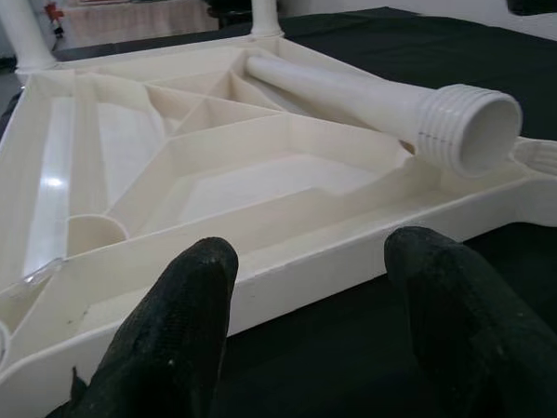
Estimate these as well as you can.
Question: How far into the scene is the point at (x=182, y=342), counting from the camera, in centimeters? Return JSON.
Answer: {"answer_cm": 6.4}

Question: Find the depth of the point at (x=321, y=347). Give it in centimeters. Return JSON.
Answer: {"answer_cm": 16.5}

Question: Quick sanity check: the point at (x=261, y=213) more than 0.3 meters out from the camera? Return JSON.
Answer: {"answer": false}

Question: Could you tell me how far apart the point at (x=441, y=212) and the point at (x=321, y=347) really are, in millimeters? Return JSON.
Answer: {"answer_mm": 81}

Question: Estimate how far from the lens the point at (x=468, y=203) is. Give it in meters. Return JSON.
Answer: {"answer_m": 0.175}

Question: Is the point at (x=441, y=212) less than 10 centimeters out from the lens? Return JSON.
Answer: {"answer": false}

